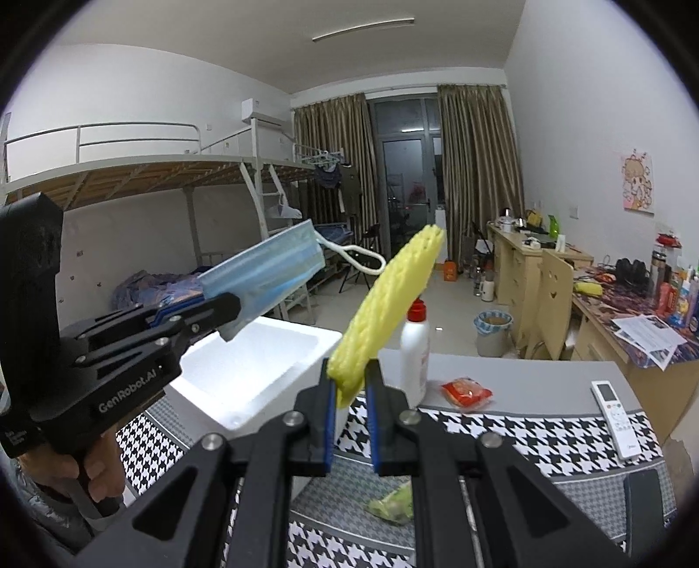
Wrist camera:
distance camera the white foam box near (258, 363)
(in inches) Looks like 15.0 in.
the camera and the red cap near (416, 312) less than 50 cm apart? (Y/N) Y.
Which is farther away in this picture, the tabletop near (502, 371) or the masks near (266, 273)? The tabletop is further.
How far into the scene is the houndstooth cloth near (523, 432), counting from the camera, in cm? Its depth is about 29.9 cm.
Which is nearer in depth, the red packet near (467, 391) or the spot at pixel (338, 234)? That's the red packet near (467, 391).
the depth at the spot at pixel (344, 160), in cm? Maybe 358.8 cm.
